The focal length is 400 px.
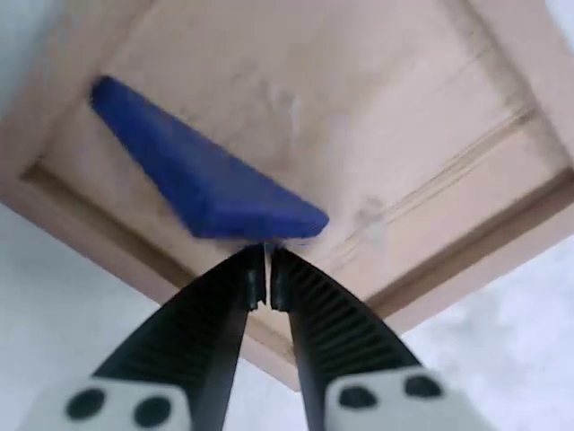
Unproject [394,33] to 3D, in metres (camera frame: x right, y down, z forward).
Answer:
(0.024, -0.045, 0.101)

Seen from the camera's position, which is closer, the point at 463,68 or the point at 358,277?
the point at 463,68

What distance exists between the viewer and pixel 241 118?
112mm

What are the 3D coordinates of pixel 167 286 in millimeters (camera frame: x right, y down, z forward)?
(-43, 23, 133)

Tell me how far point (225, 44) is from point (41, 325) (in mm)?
113

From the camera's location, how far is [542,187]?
4.68 inches

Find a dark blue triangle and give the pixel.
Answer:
(202, 175)

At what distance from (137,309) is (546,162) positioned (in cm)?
13.5

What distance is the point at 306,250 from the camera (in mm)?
132

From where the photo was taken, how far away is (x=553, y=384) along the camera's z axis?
0.514 ft

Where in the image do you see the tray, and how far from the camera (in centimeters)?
[377, 108], 11.0 centimeters

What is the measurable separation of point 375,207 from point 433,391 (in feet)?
0.195

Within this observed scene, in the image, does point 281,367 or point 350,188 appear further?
point 281,367

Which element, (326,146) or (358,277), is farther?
(358,277)

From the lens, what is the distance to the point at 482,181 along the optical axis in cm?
11.8

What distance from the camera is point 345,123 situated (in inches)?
4.41

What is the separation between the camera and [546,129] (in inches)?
4.37

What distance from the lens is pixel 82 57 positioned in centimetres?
10.3

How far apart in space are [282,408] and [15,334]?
0.336 ft
